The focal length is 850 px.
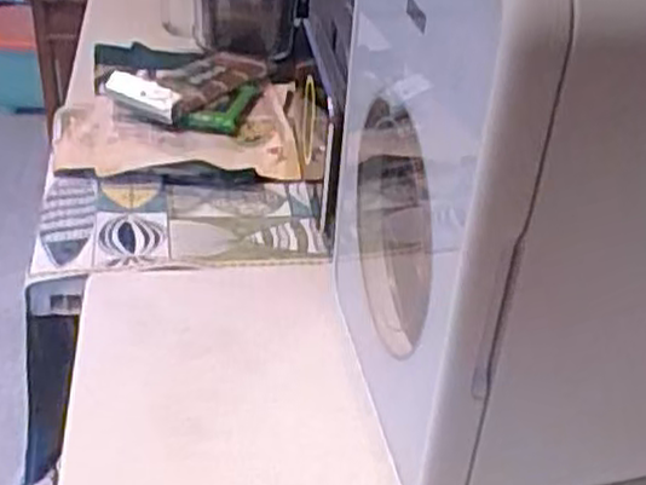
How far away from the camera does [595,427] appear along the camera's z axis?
60.4 centimetres

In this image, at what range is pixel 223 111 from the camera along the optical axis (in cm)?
105.7

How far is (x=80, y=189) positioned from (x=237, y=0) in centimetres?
40.9

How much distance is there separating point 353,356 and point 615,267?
0.848ft

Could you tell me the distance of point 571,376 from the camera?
1.921 feet

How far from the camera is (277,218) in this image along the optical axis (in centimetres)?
94.3

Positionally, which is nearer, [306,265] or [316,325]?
[316,325]

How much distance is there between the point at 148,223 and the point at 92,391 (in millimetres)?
240

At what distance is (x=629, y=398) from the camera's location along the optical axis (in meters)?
0.600

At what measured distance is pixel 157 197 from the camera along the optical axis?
94.7 cm

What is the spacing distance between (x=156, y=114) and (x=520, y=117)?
676mm

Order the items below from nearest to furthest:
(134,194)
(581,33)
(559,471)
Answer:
(581,33) → (559,471) → (134,194)

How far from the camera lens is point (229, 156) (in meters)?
0.998

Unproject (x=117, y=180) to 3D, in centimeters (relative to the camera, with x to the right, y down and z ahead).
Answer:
(-22.2, -6.8, 96.5)

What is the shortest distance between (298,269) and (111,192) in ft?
0.762

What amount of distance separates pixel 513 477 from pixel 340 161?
1.168ft

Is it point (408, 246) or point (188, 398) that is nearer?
point (188, 398)

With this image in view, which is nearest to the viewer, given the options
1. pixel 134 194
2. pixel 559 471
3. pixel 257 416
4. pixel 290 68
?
pixel 559 471

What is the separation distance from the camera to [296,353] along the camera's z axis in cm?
74.8

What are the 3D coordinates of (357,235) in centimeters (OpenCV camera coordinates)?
(3.9, -0.8, 94.8)

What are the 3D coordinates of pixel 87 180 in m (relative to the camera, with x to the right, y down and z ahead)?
(-0.252, -0.067, 0.958)

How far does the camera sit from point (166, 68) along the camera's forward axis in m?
1.181
